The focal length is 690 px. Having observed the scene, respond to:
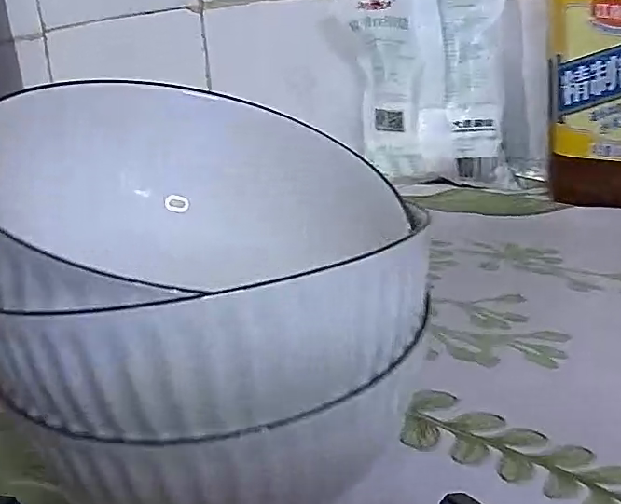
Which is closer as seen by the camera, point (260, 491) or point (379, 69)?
point (260, 491)

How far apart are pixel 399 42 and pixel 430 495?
1.047ft

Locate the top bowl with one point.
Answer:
(172, 206)

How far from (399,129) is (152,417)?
341mm

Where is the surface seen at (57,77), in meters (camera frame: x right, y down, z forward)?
(-0.215, -0.158, 0.564)

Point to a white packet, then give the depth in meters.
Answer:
(435, 74), 0.432 meters

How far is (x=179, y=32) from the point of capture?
51.8cm

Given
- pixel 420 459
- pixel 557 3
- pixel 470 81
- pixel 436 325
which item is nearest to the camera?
pixel 420 459

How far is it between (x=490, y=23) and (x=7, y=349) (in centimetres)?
38.4

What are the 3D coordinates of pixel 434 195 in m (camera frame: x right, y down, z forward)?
(0.078, -0.037, 0.435)

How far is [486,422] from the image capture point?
0.222m

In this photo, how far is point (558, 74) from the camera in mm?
393

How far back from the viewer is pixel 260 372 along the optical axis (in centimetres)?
12.8

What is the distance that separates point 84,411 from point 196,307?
3.4 centimetres

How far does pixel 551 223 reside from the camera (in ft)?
1.278

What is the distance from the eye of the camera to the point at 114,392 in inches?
4.97

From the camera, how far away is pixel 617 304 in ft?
0.967

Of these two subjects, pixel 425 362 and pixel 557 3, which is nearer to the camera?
pixel 425 362

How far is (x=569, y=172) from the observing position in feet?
1.339
